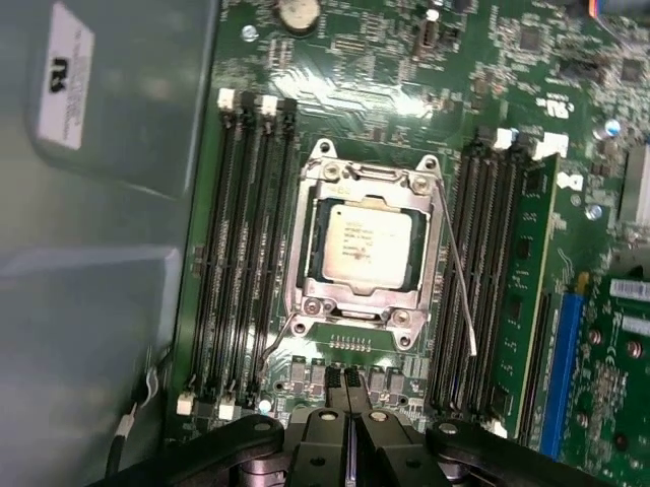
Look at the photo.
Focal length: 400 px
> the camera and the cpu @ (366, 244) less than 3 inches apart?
no
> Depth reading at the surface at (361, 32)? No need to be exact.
8 inches
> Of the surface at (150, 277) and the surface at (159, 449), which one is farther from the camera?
the surface at (159, 449)
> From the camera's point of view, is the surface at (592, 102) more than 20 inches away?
no
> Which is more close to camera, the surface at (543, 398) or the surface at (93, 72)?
the surface at (93, 72)
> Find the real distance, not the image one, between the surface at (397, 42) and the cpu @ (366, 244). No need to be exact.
4 inches
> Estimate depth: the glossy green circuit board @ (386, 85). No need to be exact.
8 inches
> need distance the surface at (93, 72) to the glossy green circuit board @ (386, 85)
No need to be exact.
6 inches
